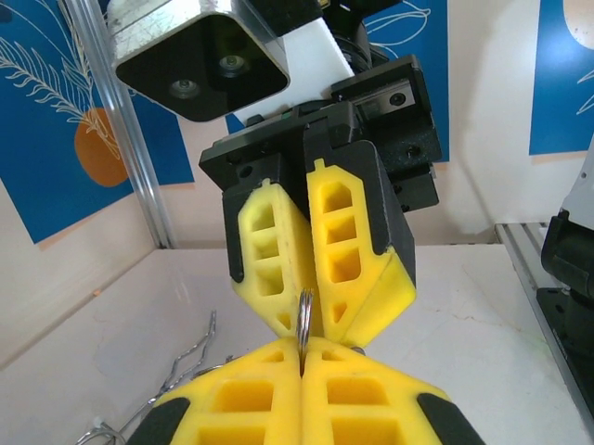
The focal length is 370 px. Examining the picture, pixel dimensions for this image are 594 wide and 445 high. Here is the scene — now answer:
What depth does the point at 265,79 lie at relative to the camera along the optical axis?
4.38 inches

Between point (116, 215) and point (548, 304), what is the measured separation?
2.550 ft

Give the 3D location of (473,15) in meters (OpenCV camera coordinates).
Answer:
(0.263, -0.309, 0.540)

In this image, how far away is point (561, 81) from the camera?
1.784ft

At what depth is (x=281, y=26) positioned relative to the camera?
0.350 feet

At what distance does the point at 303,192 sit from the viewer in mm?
156

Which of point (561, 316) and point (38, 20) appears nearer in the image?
point (561, 316)

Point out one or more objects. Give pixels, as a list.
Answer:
- small split ring (304,317)

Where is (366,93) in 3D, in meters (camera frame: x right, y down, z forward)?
(0.026, -0.049, 0.139)

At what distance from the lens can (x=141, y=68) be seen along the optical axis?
9.9cm

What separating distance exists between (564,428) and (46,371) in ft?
1.98

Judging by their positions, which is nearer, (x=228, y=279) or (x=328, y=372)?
(x=328, y=372)

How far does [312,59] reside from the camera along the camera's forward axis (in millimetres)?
134

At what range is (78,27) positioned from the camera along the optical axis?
27.38 inches

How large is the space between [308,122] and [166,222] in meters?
0.80

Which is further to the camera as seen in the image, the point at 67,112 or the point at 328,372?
the point at 67,112

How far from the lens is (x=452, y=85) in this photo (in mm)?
588

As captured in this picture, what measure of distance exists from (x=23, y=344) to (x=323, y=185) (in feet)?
2.22
